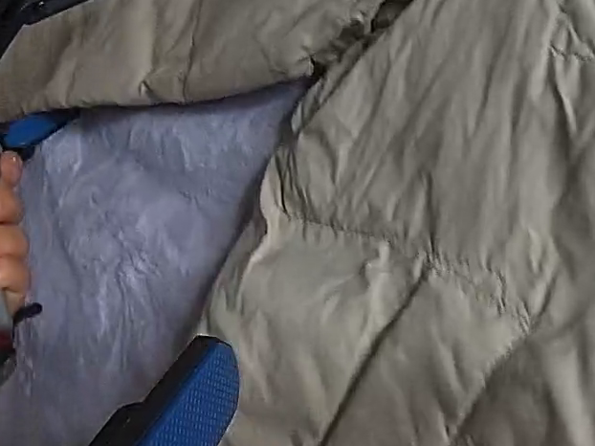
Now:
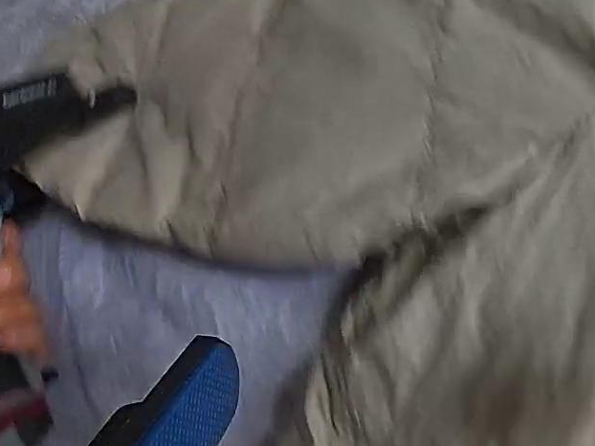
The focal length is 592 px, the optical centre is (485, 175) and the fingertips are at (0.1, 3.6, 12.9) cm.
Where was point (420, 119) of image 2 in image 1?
out of view
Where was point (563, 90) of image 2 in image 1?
out of view
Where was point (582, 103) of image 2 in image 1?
out of view
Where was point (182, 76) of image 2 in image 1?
out of view
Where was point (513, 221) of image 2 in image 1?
[430, 4]
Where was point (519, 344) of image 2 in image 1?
[438, 96]
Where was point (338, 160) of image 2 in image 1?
out of view
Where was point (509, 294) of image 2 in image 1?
[428, 59]
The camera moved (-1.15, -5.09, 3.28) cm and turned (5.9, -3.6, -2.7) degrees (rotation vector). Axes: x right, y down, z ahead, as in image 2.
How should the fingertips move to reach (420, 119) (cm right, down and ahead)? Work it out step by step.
Same point in image 1: out of view, so can't triangulate
Depth by eye ~ 19.7 cm
Right of the camera = (x - centre x) * depth / focal length = (420 - 485) * 19.7 / 592 = -2.2 cm
Down from the camera = (y - centre y) * depth / focal length = (119 - 175) * 19.7 / 592 = -1.9 cm
Offset = (right, down, depth) - fingertips = (-2.2, -1.9, 19.7) - (0.1, 3.6, 12.9) = (-2.3, -5.5, 6.8) cm
Between the fingers? no
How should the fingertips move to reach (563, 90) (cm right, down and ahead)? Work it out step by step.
Same point in image 1: out of view, so can't triangulate
Depth by eye ~ 17.7 cm
Right of the camera = (x - centre x) * depth / focal length = (563 - 485) * 17.7 / 592 = 2.3 cm
Down from the camera = (y - centre y) * depth / focal length = (90 - 175) * 17.7 / 592 = -2.5 cm
Offset = (right, down, depth) - fingertips = (2.3, -2.5, 17.7) - (0.1, 3.6, 12.9) = (2.2, -6.1, 4.8) cm
Between the fingers? no
